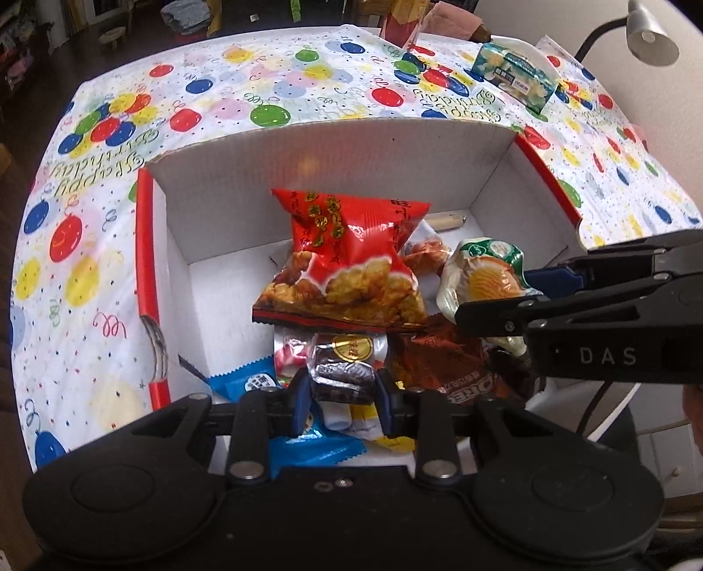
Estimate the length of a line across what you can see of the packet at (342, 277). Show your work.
Real size ≈ 7.5 cm
Endpoints: (337, 329), (350, 196)
Size in the image = √((350 - 337)² + (329 - 196)²) = 134 px
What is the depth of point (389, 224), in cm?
17.2
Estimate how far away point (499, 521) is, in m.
0.042
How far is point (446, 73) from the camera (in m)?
0.435
